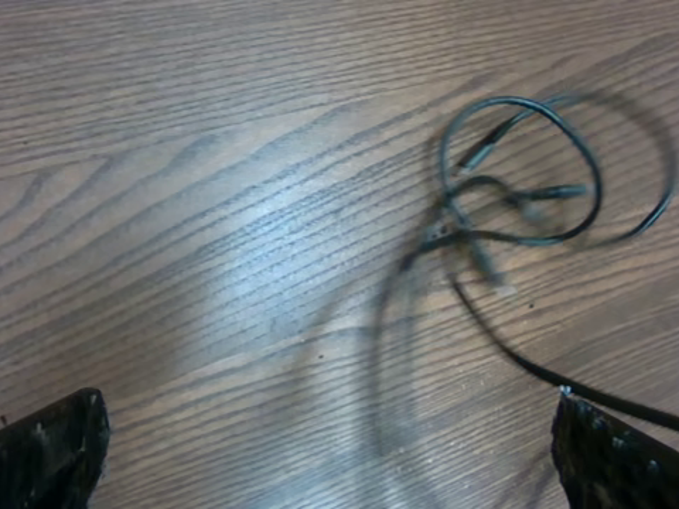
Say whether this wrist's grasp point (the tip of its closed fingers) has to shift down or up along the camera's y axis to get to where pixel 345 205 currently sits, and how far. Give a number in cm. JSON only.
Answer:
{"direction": "up", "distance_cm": 6.2}

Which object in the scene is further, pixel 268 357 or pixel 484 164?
pixel 484 164

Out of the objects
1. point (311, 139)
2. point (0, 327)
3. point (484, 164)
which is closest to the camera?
point (0, 327)

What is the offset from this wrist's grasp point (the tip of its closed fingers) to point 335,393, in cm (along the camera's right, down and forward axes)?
(-0.1, 4.5, 16.4)

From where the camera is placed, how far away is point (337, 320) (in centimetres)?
26.3

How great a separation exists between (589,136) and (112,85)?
1.009 feet

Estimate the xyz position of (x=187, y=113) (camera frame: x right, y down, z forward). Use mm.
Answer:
(-83, -77, 250)

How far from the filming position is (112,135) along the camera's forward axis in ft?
0.782

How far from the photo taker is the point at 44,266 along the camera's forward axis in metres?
0.225

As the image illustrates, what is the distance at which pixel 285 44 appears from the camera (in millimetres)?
268

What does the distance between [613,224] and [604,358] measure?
9.4 cm

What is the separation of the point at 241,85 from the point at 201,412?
0.589ft

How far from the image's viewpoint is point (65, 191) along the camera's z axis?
0.755 ft

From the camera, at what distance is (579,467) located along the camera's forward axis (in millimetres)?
86

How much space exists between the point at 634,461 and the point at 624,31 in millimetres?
374

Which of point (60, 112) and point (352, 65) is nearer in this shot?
point (60, 112)

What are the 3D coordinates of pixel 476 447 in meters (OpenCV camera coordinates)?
(0.083, 0.118, 0.280)

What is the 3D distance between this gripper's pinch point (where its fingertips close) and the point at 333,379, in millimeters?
168

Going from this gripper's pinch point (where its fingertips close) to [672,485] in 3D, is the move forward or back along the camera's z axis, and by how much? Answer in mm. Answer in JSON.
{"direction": "back", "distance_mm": 32}

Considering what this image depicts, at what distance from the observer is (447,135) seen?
0.958ft

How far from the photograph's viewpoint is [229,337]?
9.68 inches

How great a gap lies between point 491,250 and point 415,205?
0.059m

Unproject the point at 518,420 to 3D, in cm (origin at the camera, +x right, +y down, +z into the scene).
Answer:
(11.3, 10.5, 28.9)

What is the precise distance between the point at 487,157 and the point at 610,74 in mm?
128

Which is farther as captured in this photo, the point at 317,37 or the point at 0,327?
the point at 317,37

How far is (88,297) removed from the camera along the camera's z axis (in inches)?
9.00

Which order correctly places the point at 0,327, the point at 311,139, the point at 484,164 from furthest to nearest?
the point at 484,164
the point at 311,139
the point at 0,327
